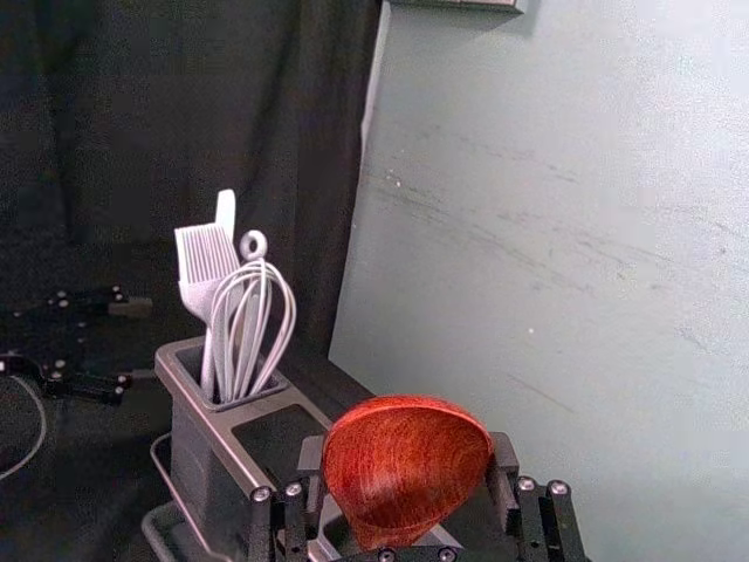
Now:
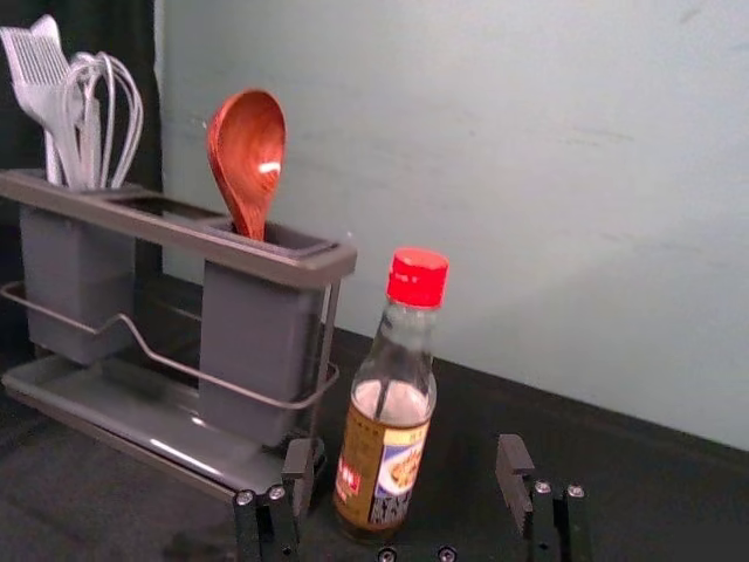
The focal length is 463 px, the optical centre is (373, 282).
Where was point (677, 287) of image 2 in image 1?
out of view
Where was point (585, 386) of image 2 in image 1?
out of view
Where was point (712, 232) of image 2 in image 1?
out of view
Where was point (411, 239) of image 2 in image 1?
[607, 357]
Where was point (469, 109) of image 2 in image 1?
[726, 220]
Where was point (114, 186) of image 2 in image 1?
[255, 389]
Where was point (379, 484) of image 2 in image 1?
out of view
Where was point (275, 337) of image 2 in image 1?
out of view
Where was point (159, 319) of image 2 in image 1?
hidden
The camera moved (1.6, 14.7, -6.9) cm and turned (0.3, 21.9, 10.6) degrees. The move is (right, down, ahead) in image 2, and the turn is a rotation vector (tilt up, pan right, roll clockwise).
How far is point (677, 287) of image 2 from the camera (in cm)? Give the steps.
In image 1: out of view, so can't triangulate
Depth ≈ 68.9 cm
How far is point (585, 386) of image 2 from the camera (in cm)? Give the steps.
In image 1: out of view, so can't triangulate
Depth ≈ 77.1 cm
